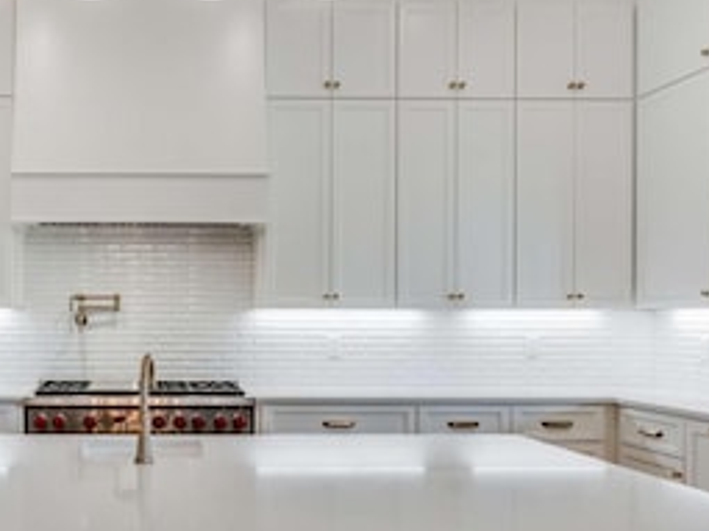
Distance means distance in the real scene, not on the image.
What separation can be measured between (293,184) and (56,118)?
123 centimetres

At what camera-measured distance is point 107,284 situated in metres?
4.49

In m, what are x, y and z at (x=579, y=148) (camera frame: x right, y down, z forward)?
(1.09, -0.58, 4.79)

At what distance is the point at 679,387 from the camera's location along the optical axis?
4.87 m

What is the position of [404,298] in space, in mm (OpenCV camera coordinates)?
(227, 180, 4570)

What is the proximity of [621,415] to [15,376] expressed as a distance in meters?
3.08

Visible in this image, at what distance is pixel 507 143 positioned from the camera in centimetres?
472

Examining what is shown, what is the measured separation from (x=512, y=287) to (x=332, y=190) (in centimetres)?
107

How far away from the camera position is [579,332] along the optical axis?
199 inches

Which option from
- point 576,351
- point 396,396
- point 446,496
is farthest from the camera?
point 576,351

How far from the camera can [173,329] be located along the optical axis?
455 cm

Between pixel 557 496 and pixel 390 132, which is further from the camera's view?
pixel 390 132

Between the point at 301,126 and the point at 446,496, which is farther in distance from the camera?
the point at 301,126

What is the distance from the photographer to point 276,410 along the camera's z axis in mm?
4109

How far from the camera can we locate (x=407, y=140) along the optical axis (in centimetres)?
459

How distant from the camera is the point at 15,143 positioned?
3999 mm

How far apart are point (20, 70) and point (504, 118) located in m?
2.46

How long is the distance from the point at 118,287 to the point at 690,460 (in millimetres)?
2814

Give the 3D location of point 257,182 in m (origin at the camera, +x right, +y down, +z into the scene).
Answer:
(-0.49, -0.41, 4.25)

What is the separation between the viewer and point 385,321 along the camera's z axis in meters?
4.82

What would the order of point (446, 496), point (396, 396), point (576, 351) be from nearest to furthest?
1. point (446, 496)
2. point (396, 396)
3. point (576, 351)

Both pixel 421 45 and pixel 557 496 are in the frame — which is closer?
pixel 557 496

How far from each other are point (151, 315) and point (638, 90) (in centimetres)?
274
